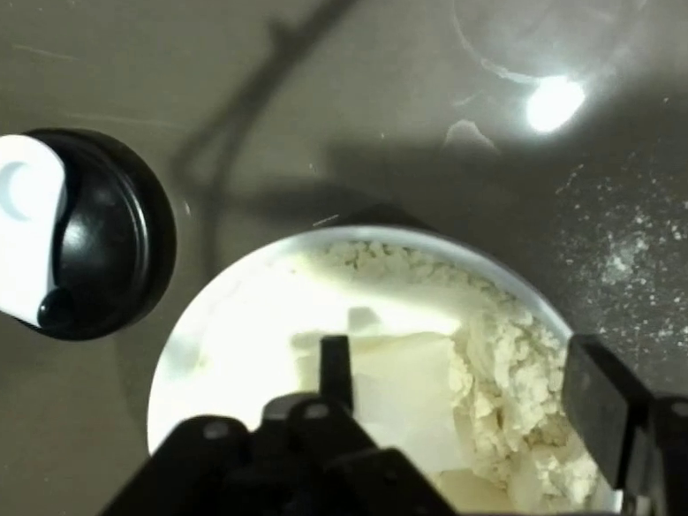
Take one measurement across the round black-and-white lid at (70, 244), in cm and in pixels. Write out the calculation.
True size ≈ 9.1 cm
Opposite edges: (63, 339), (80, 131)
Size in pixels = sqrt((80 - 63)^2 + (339 - 131)^2) = 209 px
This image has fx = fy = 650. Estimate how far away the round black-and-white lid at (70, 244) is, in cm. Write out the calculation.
Depth = focal length * true size / size in pixels = 650 * 9.1 / 209 = 28.3 cm
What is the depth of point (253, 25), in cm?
26.2
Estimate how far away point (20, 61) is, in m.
0.290
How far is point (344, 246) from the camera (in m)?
0.209
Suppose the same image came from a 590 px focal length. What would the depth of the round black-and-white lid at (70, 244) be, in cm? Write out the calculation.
Depth = focal length * true size / size in pixels = 590 * 9.1 / 209 = 25.7 cm
